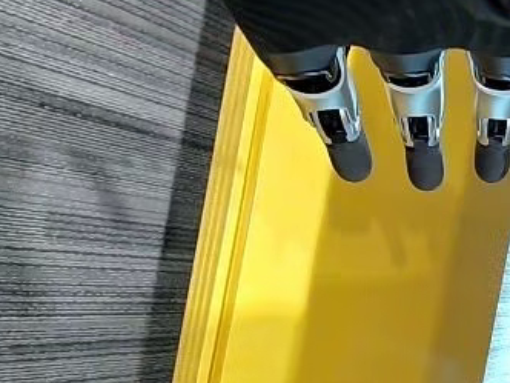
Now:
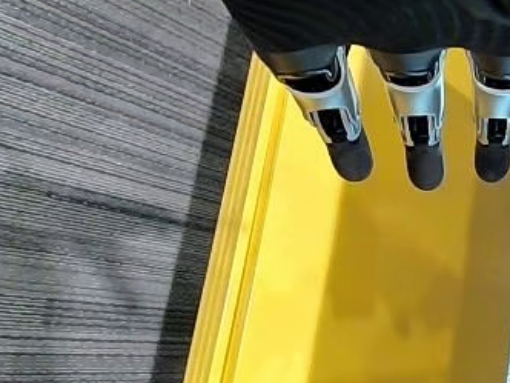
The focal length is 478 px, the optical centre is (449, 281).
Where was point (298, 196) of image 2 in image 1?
[296, 120]
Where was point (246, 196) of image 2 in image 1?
[243, 118]
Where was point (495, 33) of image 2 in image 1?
on the gripper
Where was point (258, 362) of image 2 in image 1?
[258, 284]
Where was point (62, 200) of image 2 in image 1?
[55, 112]
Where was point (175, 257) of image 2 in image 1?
[172, 175]
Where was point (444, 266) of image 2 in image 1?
[440, 197]
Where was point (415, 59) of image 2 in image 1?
on the gripper
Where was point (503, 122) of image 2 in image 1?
on the gripper
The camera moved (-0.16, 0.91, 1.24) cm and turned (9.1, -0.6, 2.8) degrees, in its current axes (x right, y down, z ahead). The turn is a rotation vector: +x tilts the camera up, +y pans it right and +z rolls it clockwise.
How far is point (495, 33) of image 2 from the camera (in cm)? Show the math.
Same point in image 1: it moves with the camera, so can't triangulate
Depth ≈ 8.9 cm
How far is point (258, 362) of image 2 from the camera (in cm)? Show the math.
Same point in image 1: (258, 284)
Lens distortion: small
Corrected for the turn = (258, 284) rotated by (-9.1, 0.6, -2.8) degrees = (263, 370)
Disparity in y = 370 - 362 = 8 px, too small to triangulate
Depth ≈ 36.2 cm
